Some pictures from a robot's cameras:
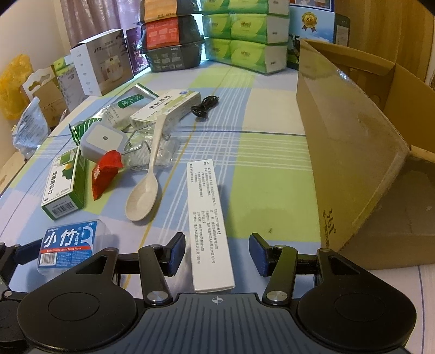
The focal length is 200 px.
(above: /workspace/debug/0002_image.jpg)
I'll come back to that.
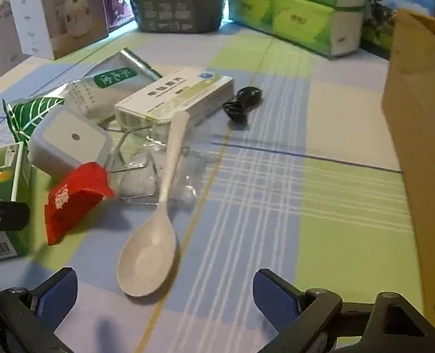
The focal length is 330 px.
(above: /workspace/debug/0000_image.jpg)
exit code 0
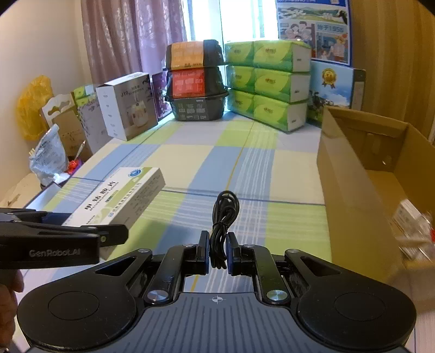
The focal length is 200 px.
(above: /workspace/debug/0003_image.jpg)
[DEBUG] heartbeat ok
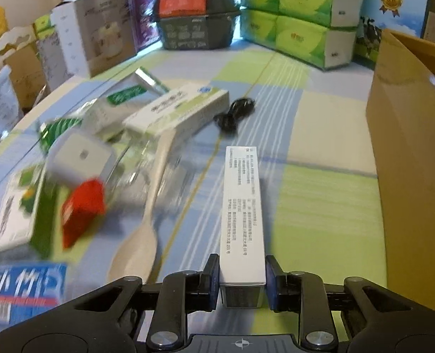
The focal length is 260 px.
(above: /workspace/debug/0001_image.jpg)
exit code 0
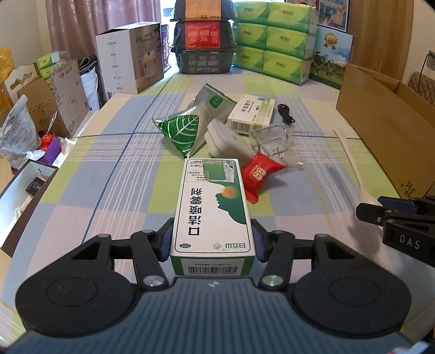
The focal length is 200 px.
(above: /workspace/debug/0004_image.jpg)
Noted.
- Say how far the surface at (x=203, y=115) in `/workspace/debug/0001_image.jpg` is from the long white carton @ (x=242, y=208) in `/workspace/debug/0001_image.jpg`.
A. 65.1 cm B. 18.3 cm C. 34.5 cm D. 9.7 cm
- B.
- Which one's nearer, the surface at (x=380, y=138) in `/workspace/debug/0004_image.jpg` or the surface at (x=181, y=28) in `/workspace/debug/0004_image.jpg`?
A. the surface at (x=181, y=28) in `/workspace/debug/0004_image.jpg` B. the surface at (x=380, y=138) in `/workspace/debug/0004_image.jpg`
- B.
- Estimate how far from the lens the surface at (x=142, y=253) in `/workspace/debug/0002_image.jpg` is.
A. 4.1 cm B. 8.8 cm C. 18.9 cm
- B.
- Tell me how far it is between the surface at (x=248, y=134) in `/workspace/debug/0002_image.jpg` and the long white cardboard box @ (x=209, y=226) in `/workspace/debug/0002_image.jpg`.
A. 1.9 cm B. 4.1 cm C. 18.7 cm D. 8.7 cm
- C.
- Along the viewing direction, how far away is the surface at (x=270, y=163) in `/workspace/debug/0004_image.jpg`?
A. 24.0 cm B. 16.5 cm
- A.
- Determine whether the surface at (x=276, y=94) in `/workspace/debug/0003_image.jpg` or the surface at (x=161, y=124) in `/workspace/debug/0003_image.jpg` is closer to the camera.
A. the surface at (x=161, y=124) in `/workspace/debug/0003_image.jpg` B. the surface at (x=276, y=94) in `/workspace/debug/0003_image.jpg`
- B.
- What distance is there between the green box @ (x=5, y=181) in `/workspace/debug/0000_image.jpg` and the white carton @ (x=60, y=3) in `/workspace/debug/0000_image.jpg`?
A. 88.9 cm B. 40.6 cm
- B.
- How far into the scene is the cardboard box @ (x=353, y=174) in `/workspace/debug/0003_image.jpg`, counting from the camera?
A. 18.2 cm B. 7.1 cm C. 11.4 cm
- A.
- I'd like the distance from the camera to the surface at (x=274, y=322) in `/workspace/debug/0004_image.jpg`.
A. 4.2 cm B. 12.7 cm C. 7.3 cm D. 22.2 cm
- A.
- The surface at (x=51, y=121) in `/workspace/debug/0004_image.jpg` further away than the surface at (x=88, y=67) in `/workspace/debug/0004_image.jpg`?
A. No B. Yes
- A.
